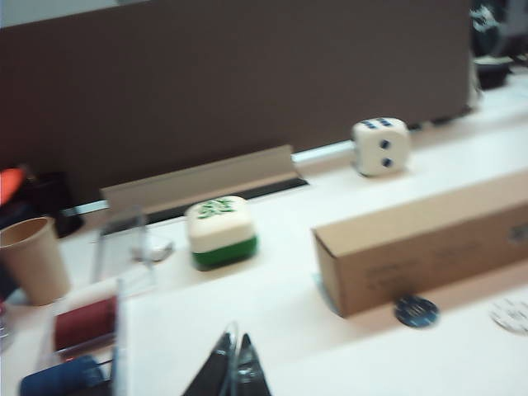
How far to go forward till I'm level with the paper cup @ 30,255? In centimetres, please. I'd say 29 centimetres.
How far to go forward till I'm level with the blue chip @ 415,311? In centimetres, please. I'd say 19 centimetres.
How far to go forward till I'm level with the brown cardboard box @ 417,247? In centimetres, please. I'd say 22 centimetres.
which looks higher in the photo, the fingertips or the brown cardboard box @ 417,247 The brown cardboard box @ 417,247 is higher in the photo.
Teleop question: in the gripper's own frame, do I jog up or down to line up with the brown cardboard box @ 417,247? Move the gripper down.
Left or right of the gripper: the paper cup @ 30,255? Confirmed: left.
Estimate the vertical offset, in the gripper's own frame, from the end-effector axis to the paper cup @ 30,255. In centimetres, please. In the gripper frame, the vertical correction needed to align with the paper cup @ 30,255 is 19 centimetres down.
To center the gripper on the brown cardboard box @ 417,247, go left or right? Going by the photo, right.
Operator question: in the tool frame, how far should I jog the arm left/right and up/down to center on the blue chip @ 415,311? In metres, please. It's 0.14 metres to the right and 0.18 metres down.
